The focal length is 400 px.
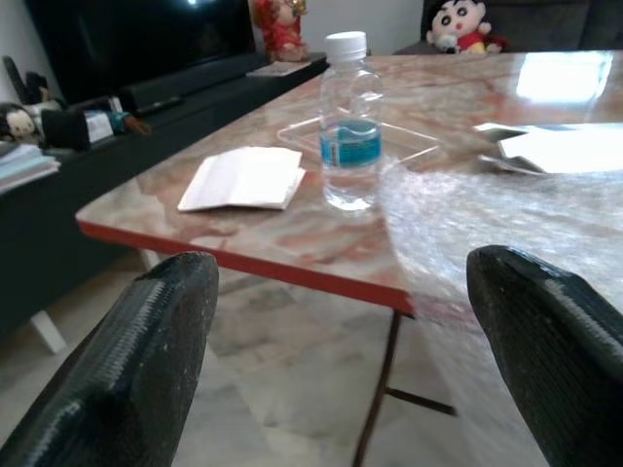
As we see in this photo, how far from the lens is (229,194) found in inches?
14.50

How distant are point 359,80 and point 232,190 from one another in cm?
15.4

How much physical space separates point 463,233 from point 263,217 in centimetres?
16.7

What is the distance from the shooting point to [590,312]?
6.5cm

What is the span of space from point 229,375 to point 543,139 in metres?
0.928

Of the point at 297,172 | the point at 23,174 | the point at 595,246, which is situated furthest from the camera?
the point at 23,174

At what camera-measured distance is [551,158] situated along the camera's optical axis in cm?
34.3

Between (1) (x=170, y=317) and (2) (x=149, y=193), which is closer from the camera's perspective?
(1) (x=170, y=317)

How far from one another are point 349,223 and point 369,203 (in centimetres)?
2.9

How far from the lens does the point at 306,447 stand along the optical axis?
0.865m

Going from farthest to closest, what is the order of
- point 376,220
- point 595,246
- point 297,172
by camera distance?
1. point 297,172
2. point 376,220
3. point 595,246

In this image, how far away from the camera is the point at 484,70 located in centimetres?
75.6

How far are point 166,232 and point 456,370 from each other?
0.255 m

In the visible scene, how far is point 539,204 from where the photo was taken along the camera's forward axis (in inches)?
11.54

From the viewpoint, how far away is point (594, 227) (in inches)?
10.40

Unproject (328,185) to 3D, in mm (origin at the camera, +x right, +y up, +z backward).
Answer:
(12, 39, -342)

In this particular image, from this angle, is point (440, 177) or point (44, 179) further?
point (44, 179)

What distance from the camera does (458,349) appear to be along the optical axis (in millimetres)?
223

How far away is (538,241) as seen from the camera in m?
0.255

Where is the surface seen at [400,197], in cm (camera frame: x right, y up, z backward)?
(6.8, 2.7, -31.4)

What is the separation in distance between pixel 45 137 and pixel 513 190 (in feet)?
3.807

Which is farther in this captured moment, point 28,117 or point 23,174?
point 28,117

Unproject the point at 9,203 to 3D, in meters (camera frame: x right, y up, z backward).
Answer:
(-0.677, 0.058, -0.872)
